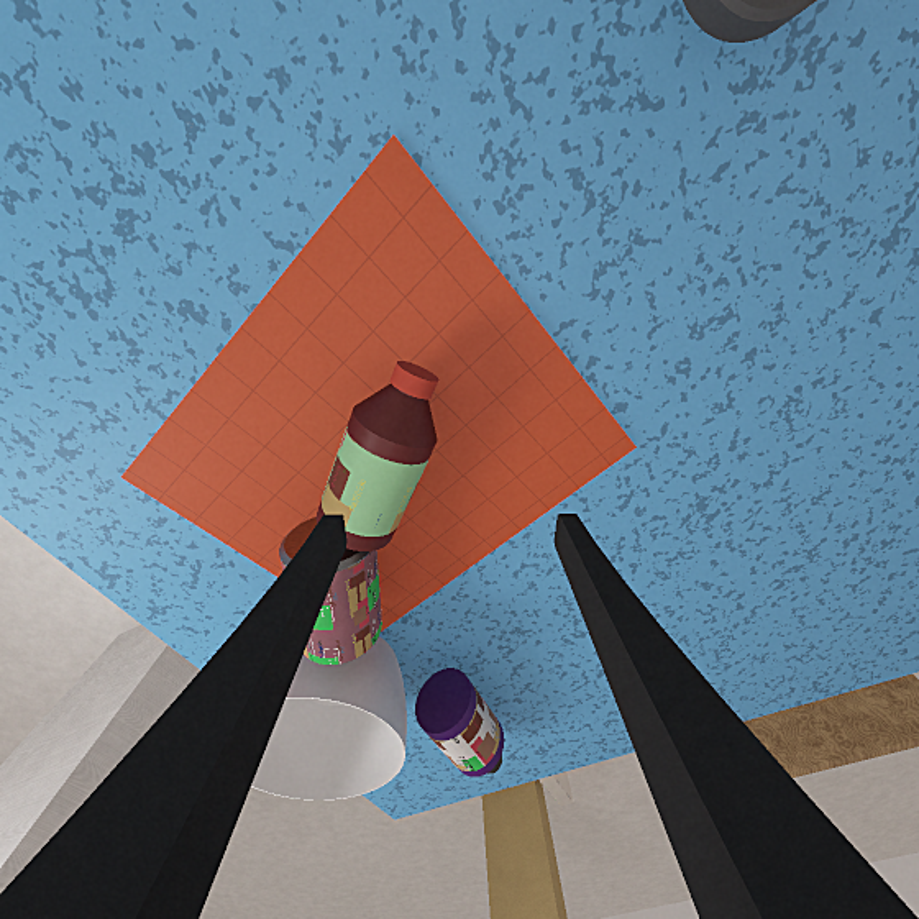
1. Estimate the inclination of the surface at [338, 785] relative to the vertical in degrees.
about 2 degrees
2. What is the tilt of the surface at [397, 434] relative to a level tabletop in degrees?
about 34 degrees
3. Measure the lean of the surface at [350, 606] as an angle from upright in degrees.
about 56 degrees
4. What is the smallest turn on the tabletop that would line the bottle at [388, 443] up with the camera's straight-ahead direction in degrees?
about 28 degrees
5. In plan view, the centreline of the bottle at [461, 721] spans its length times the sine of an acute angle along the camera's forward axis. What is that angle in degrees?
about 66 degrees
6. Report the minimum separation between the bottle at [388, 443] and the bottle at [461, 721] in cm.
about 22.0cm
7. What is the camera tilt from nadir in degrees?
about 27 degrees
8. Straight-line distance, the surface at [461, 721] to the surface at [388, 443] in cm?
about 31.8cm
